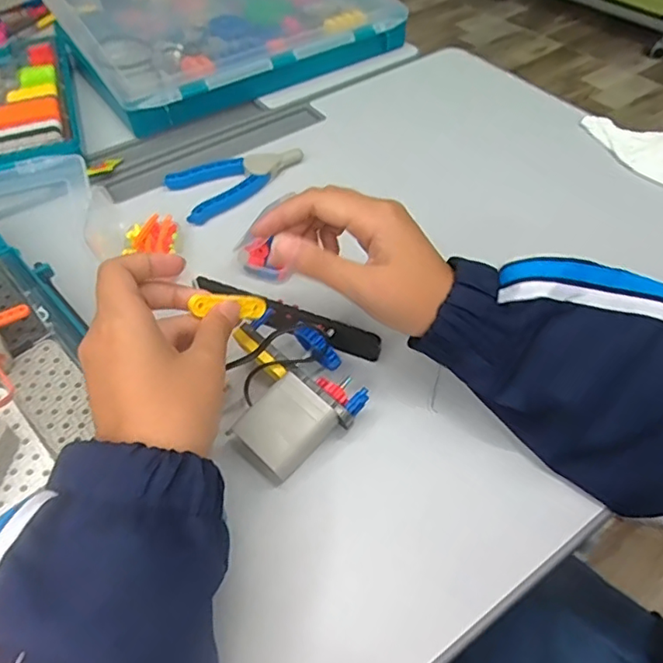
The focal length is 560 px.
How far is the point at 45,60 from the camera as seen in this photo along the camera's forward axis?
640 mm

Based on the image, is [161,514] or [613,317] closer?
[161,514]

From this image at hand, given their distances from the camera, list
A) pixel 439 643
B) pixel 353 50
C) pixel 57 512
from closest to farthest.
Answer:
1. pixel 57 512
2. pixel 439 643
3. pixel 353 50

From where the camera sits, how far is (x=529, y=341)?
0.313 metres

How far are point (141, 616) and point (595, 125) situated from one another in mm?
579

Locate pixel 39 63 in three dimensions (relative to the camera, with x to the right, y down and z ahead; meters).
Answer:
(-0.334, -0.306, 0.642)

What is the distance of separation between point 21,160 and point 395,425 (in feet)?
1.342

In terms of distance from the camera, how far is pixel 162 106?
56.5 cm

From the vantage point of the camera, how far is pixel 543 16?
2.123 meters

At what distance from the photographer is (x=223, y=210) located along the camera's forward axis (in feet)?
1.653

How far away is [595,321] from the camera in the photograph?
12.37 inches

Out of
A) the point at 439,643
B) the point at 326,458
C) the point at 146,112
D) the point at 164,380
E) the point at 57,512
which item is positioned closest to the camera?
the point at 57,512

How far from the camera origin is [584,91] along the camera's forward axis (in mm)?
1797

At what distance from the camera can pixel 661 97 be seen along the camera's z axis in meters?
1.729

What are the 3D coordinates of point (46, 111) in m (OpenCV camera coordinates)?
(-0.279, -0.215, 0.549)

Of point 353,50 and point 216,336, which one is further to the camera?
point 353,50

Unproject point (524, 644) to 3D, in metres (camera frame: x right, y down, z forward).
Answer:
(0.145, 0.235, 0.421)

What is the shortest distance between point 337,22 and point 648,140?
368 mm

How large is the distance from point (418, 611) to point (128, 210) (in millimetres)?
407

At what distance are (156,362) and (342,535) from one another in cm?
15.4

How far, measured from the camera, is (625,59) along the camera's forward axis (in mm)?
1909

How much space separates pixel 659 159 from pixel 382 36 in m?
0.336

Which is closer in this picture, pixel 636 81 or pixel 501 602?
pixel 501 602
